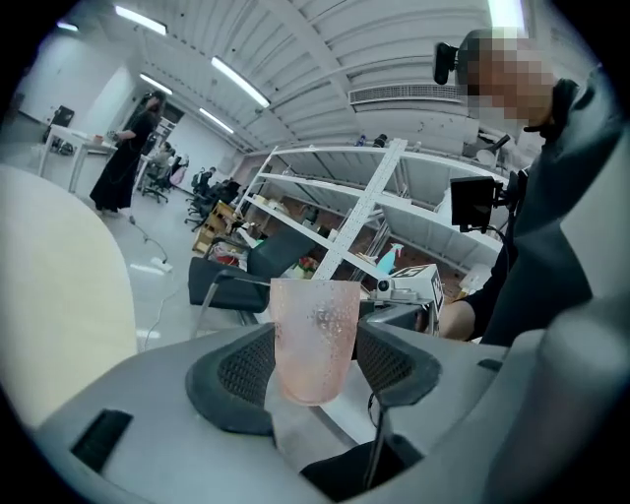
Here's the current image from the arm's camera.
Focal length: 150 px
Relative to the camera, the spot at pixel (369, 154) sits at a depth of 1.121 meters.
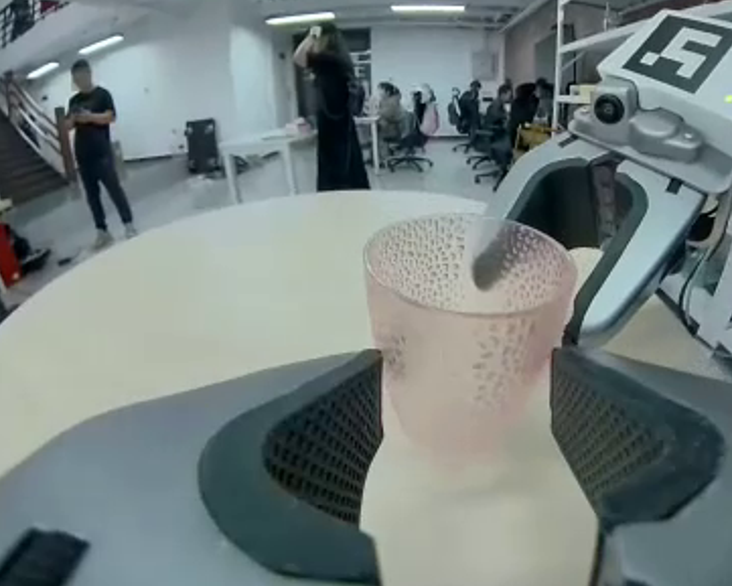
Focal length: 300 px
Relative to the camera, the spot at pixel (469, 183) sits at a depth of 3.177 meters.
